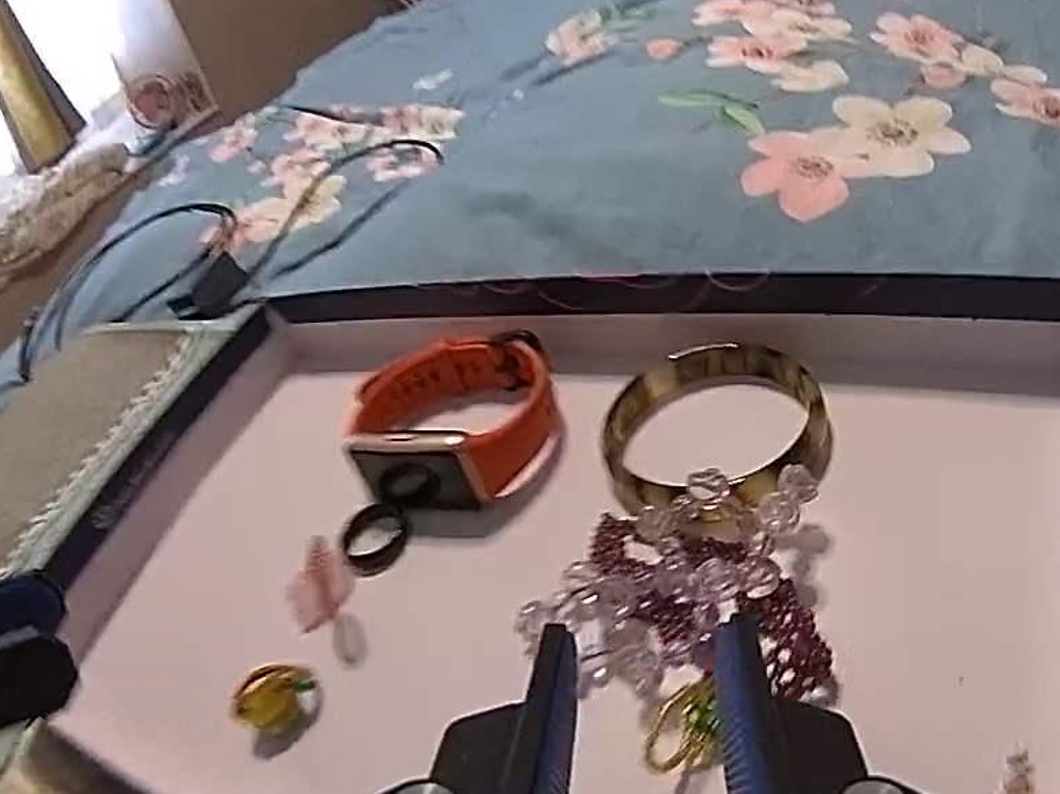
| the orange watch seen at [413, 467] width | 6 cm |
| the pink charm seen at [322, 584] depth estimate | 22 cm |
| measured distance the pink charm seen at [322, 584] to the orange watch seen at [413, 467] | 4 cm |
